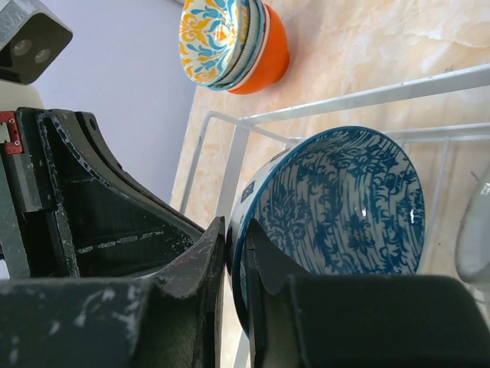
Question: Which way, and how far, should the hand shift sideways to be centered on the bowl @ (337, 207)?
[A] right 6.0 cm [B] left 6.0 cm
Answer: A

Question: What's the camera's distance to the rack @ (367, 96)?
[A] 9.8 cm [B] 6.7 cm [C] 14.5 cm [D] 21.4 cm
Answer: C

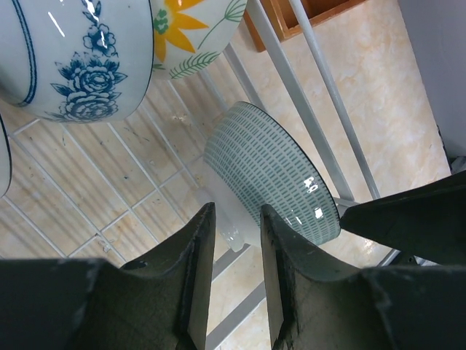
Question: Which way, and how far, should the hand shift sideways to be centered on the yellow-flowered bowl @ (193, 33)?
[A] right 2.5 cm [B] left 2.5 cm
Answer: B

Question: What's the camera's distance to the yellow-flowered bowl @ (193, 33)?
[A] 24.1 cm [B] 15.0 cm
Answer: B

